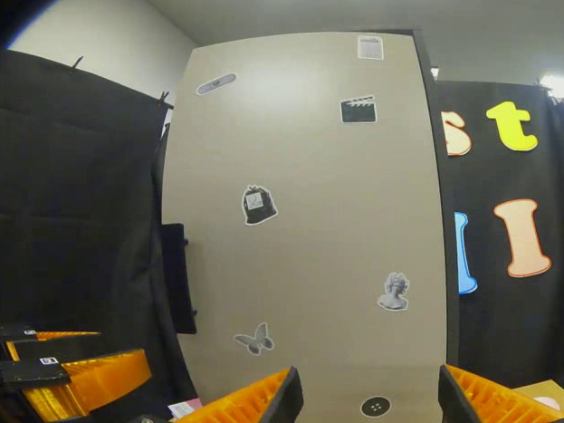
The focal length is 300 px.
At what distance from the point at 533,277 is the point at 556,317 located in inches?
7.50

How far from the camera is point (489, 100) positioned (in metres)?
0.95

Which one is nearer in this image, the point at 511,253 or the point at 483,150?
the point at 511,253

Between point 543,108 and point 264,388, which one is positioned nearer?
point 264,388

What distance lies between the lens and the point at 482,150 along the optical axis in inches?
34.92

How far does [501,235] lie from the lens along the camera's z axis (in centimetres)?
74.9

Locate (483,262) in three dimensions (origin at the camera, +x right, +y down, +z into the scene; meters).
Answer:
(0.640, 0.178, 0.748)

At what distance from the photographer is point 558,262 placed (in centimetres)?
61.7

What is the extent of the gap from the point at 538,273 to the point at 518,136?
25.13 inches

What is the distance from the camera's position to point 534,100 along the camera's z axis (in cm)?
85.3

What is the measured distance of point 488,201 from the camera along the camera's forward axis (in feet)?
2.66

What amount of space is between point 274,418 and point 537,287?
0.99m

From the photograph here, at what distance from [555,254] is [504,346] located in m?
0.41

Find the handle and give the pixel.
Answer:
[178,278]

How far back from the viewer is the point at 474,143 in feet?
2.99

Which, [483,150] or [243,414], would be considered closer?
[243,414]

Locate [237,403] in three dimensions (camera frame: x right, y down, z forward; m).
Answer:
(-0.028, 0.095, 0.104)

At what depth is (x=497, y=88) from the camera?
95.5cm
